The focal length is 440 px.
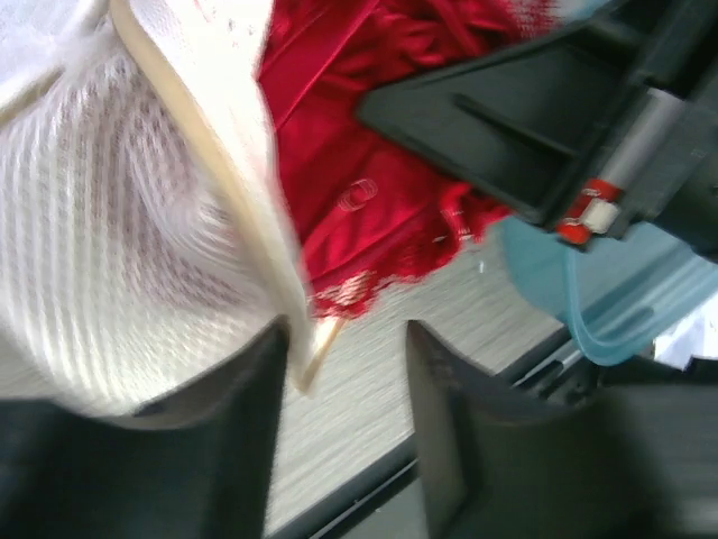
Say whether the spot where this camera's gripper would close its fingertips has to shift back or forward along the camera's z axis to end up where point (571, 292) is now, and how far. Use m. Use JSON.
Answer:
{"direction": "forward", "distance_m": 0.110}

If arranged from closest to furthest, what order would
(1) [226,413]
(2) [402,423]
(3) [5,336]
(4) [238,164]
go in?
1. (1) [226,413]
2. (4) [238,164]
3. (3) [5,336]
4. (2) [402,423]

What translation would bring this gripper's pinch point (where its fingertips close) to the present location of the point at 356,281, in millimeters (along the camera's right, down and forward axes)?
(2, -15, 14)

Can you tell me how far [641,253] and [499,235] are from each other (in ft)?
0.759

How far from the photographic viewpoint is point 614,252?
427 millimetres

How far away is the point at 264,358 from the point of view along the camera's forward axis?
0.358 feet

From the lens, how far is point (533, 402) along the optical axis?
77 mm

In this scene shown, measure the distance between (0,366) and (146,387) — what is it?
64 millimetres

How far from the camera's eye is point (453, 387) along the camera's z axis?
8.6cm

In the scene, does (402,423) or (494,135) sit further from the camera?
(402,423)

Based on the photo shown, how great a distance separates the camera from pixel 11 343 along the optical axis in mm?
176

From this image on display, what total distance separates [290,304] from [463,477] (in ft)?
0.259

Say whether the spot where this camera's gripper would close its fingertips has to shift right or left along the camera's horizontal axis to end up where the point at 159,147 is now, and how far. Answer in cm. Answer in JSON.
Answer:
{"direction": "left", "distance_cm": 6.0}

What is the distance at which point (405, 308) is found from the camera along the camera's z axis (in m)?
0.290

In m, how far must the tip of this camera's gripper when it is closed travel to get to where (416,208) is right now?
0.049

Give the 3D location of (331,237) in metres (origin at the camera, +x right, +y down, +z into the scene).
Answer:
(-0.010, -0.012, 0.157)

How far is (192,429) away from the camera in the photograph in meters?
0.060

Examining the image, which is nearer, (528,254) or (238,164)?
(238,164)

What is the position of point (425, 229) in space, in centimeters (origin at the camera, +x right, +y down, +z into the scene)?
(2.4, -1.6, 16.2)

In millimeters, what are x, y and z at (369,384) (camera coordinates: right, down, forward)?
(6, 73, 286)

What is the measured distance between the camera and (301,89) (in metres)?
0.150

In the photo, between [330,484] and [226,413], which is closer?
[226,413]

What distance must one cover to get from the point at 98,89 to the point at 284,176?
0.207ft

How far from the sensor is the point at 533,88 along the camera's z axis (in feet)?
0.481

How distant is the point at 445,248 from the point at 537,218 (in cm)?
3.6

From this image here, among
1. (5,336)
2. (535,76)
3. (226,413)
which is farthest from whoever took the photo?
(5,336)

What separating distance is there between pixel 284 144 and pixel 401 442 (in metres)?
0.234
